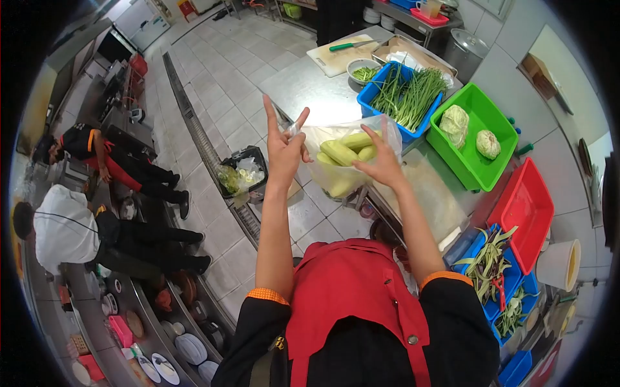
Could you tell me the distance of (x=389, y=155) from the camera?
425 millimetres

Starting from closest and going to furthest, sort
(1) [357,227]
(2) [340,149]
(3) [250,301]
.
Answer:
(3) [250,301] → (2) [340,149] → (1) [357,227]

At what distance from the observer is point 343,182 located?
1.711 feet

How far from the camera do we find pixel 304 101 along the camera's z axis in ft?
2.281

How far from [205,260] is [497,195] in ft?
6.772

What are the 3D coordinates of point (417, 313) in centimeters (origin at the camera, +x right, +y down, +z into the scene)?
(15.0, 16.3, 22.6)

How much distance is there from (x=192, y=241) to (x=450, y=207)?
1.953m

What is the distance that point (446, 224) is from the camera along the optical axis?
0.576 meters

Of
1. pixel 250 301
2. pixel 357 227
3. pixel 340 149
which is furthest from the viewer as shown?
pixel 357 227

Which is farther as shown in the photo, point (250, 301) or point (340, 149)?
point (340, 149)

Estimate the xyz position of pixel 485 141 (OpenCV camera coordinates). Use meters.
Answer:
(0.666, -0.235, 0.534)

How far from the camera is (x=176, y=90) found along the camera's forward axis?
2048mm

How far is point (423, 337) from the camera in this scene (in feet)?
0.577

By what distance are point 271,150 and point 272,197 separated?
81 millimetres

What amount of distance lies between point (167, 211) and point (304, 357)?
200.7cm

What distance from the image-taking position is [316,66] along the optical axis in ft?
2.396

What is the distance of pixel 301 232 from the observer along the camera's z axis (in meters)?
1.531

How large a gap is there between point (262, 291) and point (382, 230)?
1080 mm

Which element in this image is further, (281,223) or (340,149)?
(340,149)

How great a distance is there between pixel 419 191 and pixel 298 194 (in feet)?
3.556

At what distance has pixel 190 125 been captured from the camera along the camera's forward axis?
6.323 feet

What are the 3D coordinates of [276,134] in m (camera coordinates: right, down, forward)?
(-0.066, -0.114, 0.324)

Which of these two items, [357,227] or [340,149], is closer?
[340,149]
